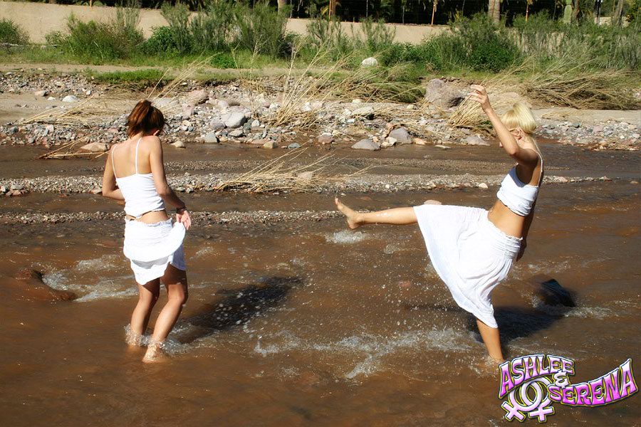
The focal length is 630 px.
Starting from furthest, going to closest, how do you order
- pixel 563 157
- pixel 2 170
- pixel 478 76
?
pixel 478 76
pixel 563 157
pixel 2 170

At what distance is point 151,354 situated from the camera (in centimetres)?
419

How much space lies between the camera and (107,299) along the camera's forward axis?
17.0 ft

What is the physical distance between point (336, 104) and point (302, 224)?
7296 millimetres

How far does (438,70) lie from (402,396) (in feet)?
64.6

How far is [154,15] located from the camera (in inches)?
930

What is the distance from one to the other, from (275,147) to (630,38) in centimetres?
1601

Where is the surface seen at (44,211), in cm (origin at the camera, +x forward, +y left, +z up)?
(736, 323, 2)

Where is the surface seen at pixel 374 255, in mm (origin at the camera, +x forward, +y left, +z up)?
(6508, -564, -431)

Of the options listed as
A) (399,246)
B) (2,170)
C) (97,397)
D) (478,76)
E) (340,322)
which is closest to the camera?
(97,397)

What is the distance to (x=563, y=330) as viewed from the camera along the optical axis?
508cm

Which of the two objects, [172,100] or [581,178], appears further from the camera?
[172,100]

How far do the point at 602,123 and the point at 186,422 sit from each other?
50.9ft

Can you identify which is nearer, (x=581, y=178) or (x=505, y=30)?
(x=581, y=178)

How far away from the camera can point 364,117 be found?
14062 mm

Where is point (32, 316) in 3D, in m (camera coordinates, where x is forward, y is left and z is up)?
(4.76, 2.18, -0.78)

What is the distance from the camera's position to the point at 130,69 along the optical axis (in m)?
18.5

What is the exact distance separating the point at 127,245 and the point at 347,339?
179cm

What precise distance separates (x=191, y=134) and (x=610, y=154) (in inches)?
341

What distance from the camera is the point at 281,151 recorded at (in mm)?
11820

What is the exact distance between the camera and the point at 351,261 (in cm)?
629

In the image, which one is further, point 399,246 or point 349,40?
point 349,40

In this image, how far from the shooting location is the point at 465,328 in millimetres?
5043
